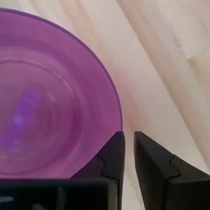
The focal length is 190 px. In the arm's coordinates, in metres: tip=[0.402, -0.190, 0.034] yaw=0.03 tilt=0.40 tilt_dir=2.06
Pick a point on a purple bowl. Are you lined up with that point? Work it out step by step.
Purple bowl: at (22, 111)
Going straight down, the gripper lands at: (136, 130)
Gap right in the image ~ -0.087 m
Gap up in the image ~ 0.015 m
Image right, in the arm's axes = (cos(yaw), sin(yaw)) = (cos(0.03), sin(0.03)) = (1.000, 0.030)
Image up, in the arm's axes = (-sin(yaw), cos(yaw)) = (-0.030, 1.000)
Move = gap right * image right + gap up * image up = -0.087 * (1.000, 0.030) + 0.015 * (-0.030, 1.000) = (-0.087, 0.012) m
New position = tip + move = (0.402, -0.190) + (-0.087, 0.012) = (0.315, -0.178) m
Length of the move = sqrt((-0.087)**2 + 0.012**2) = 0.088 m
Lined up (within 0.02 m)? 0.088 >= 0.02, so no
